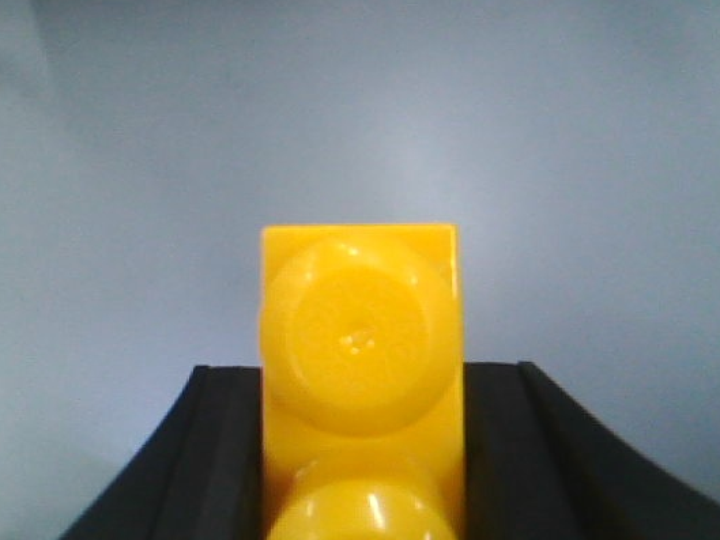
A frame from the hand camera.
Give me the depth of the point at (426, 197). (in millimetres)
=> 1200 mm.
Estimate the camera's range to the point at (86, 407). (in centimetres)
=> 105.1 cm.
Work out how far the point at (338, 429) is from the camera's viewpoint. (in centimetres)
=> 10.0 cm.
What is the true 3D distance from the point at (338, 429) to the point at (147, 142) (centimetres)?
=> 120.8 cm.
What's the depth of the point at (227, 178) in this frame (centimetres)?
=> 119.7 cm.
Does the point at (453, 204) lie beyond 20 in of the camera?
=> Yep.
